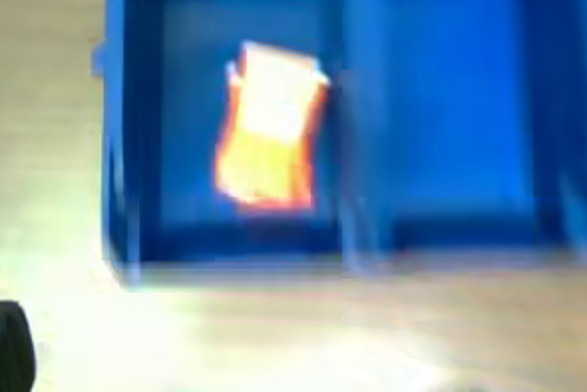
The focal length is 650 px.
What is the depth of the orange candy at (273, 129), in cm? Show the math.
Real size ≈ 4.2 cm
Edge pixels: (225, 123), (315, 135)
Apparent size = sqrt((315 - 225)^2 + (135 - 123)^2) = 91 px
Depth = focal length * real size / apparent size = 650 * 4.2 / 91 = 30.0 cm
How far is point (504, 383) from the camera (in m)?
0.310
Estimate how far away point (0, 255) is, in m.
0.299
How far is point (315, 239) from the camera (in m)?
0.307
